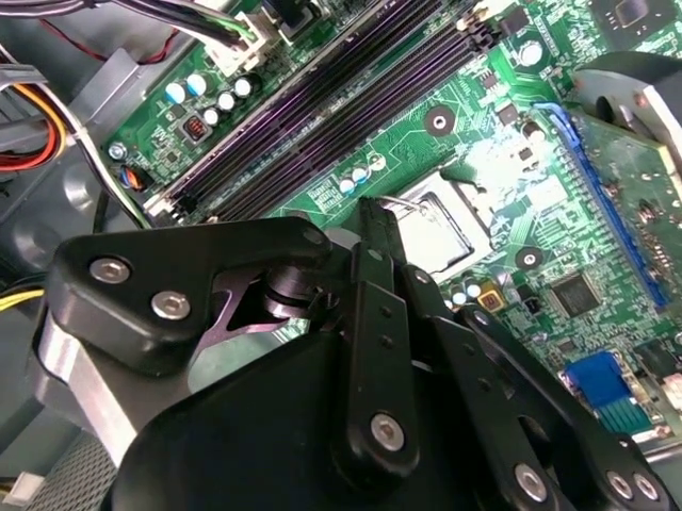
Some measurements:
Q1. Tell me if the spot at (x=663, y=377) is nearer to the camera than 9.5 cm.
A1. No.

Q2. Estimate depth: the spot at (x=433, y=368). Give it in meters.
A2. Estimated at 0.093 m.

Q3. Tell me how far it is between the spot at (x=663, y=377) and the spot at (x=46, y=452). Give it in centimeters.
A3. Looks like 28.9 cm.

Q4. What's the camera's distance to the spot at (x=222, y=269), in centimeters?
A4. It's roughly 8.9 cm from the lens.

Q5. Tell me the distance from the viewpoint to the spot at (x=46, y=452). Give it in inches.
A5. Roughly 7.9 in from the viewpoint.

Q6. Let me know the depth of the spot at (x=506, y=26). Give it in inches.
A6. Somewhere near 5.2 in.

